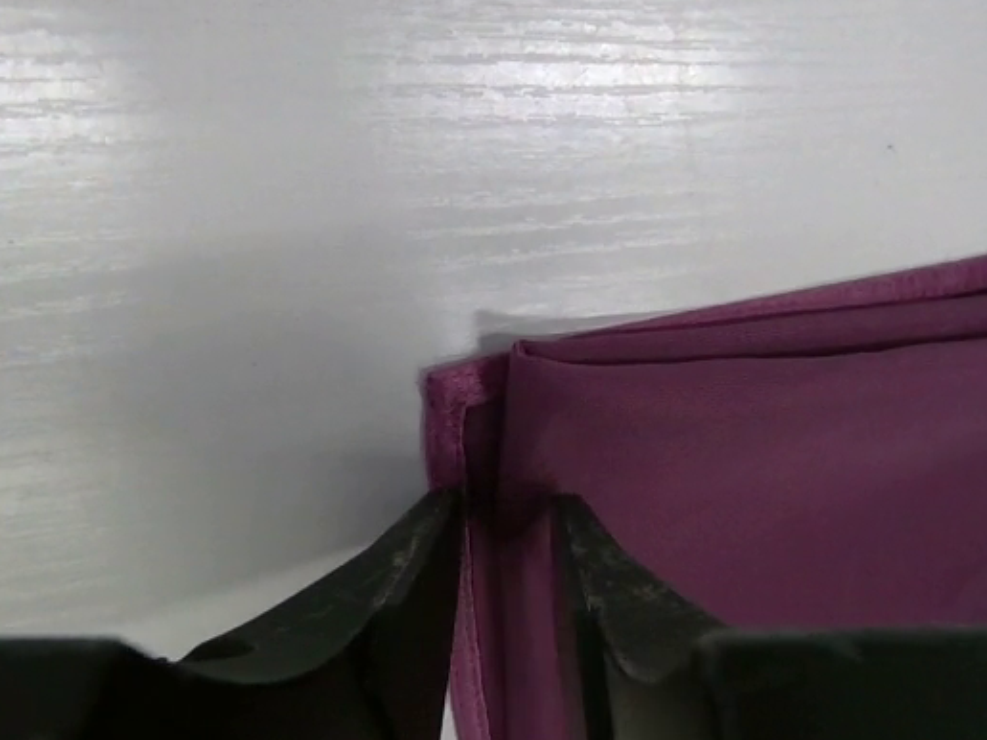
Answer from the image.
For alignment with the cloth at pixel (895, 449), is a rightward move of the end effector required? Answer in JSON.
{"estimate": true}

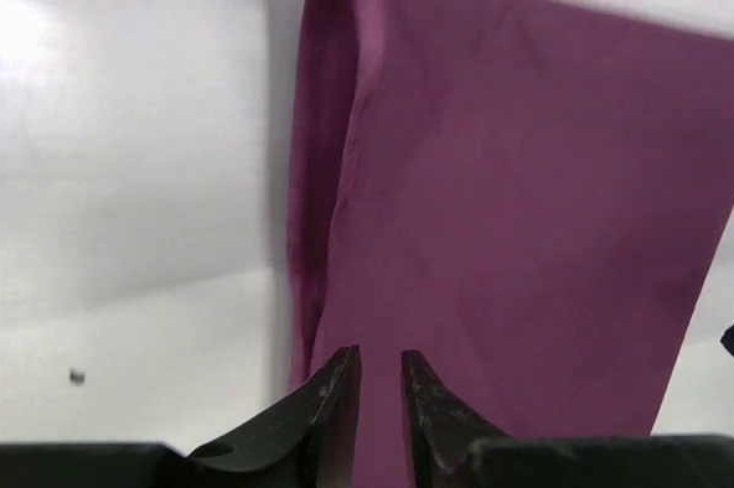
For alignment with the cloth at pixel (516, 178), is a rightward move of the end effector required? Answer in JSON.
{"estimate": true}

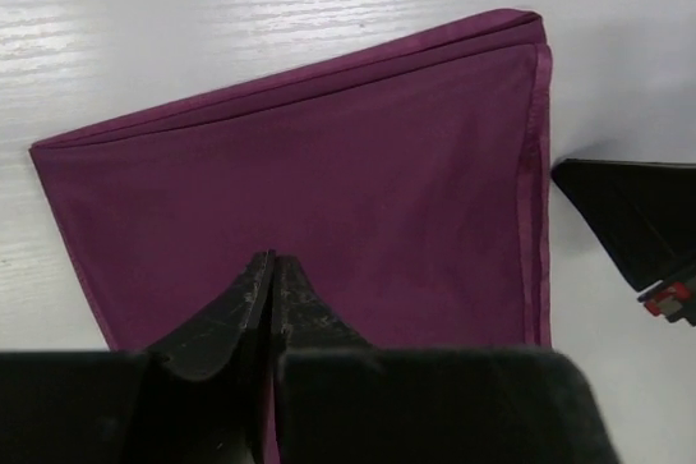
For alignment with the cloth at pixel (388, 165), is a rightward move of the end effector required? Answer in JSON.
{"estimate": true}

